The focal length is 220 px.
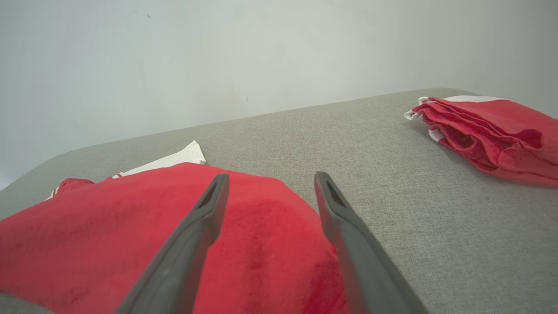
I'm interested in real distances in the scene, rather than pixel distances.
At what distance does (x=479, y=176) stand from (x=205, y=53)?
1.980 ft

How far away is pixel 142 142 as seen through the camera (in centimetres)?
43.7

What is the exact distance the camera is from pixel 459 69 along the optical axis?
52.9 cm

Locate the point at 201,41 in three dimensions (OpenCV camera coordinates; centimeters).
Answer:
(-19.9, -33.1, 53.0)

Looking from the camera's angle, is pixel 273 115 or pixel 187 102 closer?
pixel 273 115

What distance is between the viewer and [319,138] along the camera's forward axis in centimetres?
31.0

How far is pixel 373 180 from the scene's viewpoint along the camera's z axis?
225 mm

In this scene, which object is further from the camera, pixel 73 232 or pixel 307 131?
pixel 307 131

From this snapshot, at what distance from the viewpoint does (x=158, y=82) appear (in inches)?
23.16

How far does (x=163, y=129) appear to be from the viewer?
0.666 meters

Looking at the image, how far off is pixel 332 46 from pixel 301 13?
0.105 meters

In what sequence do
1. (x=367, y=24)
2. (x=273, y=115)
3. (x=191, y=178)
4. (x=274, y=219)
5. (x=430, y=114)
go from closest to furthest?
(x=274, y=219), (x=191, y=178), (x=430, y=114), (x=273, y=115), (x=367, y=24)

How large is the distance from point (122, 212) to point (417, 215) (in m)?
0.260

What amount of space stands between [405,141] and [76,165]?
57.8 cm

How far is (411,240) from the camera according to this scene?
17.2 cm

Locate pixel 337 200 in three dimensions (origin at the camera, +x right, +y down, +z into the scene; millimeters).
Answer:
(25, 12, 94)

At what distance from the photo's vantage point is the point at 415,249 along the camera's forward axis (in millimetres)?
166

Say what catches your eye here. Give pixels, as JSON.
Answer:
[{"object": "garment", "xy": [152, 244]}]
